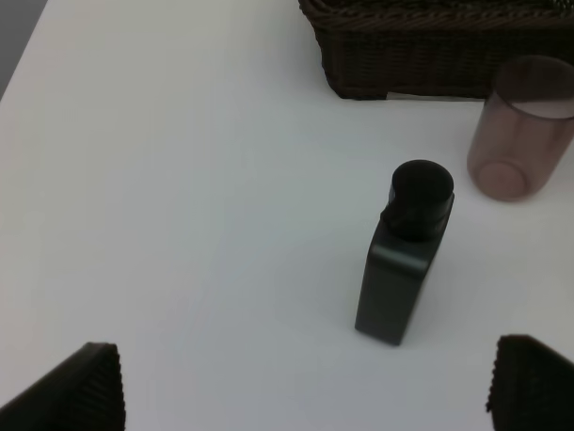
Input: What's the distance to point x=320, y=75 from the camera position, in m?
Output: 0.531 meters
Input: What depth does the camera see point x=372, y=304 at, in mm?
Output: 339 millimeters
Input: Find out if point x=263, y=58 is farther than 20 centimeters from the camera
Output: yes
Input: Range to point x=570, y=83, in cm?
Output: 39.1 centimeters
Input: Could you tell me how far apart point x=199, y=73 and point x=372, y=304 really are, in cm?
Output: 29.6 centimeters
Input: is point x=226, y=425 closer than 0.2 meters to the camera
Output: no
